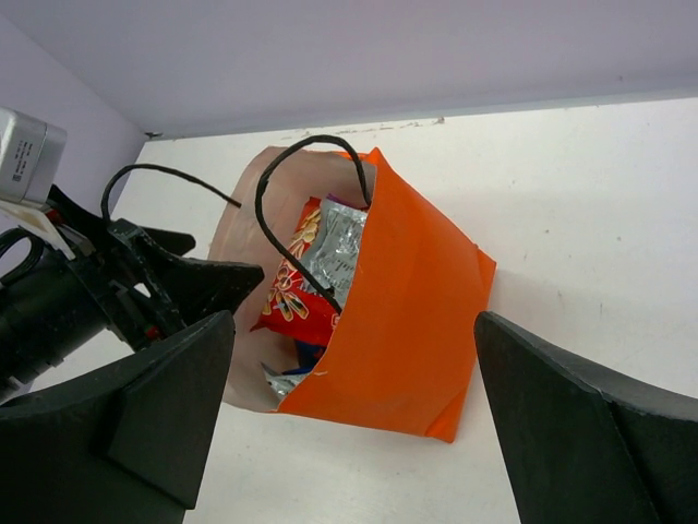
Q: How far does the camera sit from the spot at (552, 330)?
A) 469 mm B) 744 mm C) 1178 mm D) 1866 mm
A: A)
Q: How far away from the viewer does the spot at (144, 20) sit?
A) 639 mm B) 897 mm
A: A)
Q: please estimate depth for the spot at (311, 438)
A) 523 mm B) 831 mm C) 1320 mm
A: A)
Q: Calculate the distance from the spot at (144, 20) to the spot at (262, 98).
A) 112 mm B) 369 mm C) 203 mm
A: C)
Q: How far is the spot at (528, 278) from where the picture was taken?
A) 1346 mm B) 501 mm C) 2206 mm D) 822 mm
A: B)
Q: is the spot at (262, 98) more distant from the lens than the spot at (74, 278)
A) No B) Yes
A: B)
